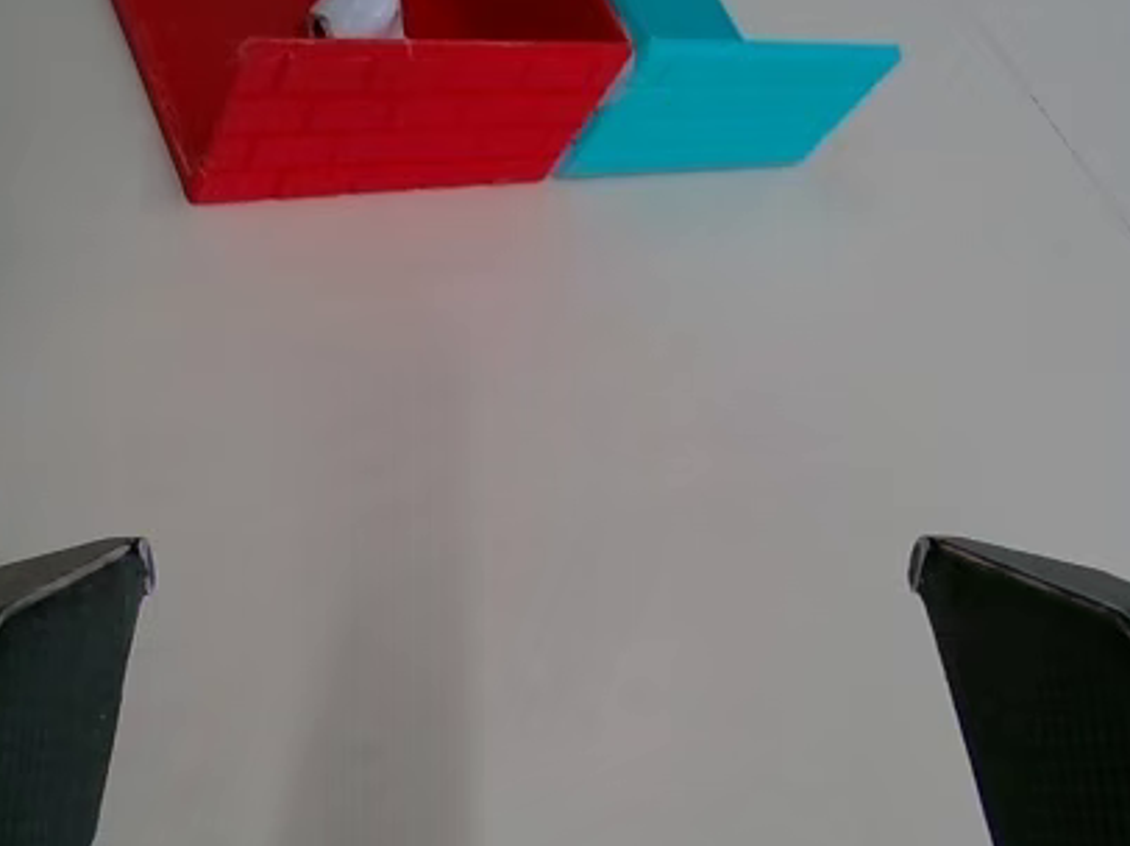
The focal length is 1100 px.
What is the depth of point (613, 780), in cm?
16.7
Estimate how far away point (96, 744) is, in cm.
8.7
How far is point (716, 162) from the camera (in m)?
0.25
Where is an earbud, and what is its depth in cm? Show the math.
Pixel: (360, 6)
Edges: (313, 6), (402, 6)
Size in the image = 402 − 313 = 89 px
Real size ≈ 1.7 cm
Depth = focal length × real size / size in the image = 1100 × 1.7 / 89 = 21.0 cm
